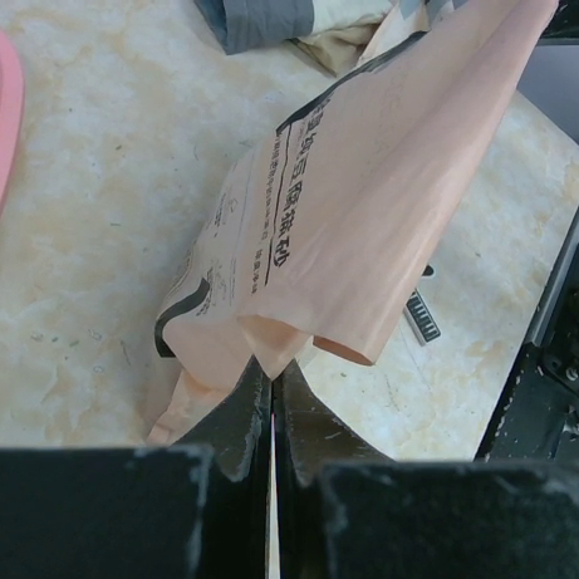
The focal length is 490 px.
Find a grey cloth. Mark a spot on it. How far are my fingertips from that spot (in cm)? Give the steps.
Where the fingertips would meet: pixel (275, 365), depth ~ 14.9 cm
Grey cloth: pixel (243, 24), depth ~ 46.5 cm
Ahead = object depth - fingertip depth = 46.5 - 14.9 = 31.6 cm
Right of the fingertips ~ -2.9 cm
Down from the fingertips ~ -28.5 cm
Total distance = sqrt(ahead**2 + right**2 + down**2) = sqrt(31.6**2 + (-2.9)**2 + (-28.5)**2) = 42.7 cm
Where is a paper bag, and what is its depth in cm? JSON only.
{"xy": [389, 189], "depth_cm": 10.9}
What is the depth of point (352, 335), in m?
0.099
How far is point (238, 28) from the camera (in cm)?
46.7
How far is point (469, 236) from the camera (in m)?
0.520
